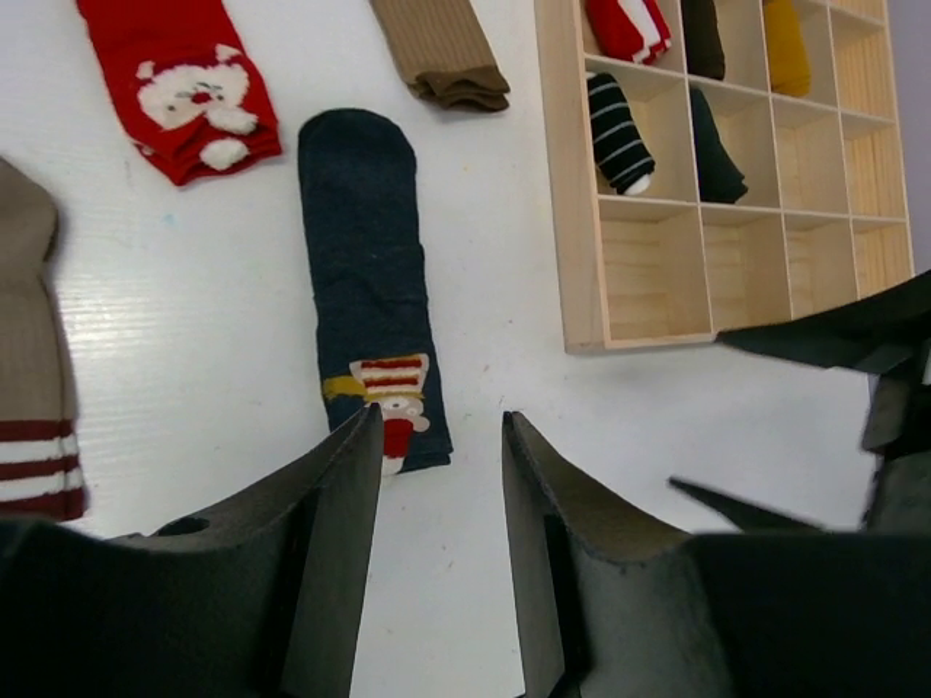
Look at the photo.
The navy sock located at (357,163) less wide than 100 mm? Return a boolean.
True
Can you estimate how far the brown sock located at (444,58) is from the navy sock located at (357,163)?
About 110 mm
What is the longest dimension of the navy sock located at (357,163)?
About 238 mm
